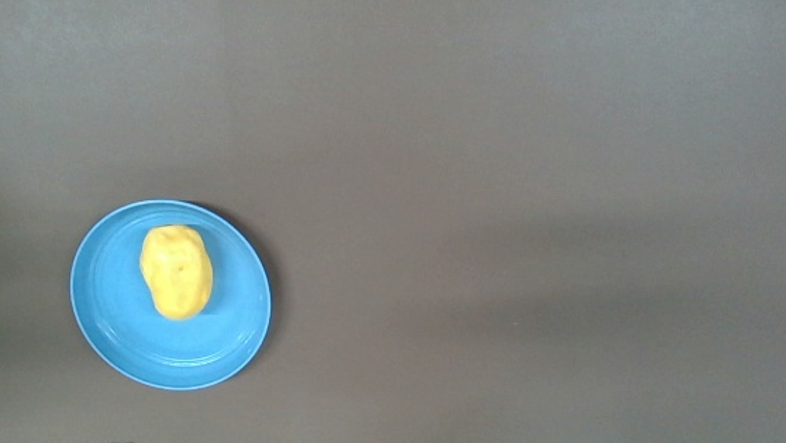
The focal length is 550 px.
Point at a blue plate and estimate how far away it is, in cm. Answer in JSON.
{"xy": [164, 353], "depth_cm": 56.9}
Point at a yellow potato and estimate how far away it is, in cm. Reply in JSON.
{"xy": [176, 271], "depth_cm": 49.3}
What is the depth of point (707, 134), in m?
0.50
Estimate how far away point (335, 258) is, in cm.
54.2
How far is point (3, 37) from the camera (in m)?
0.49
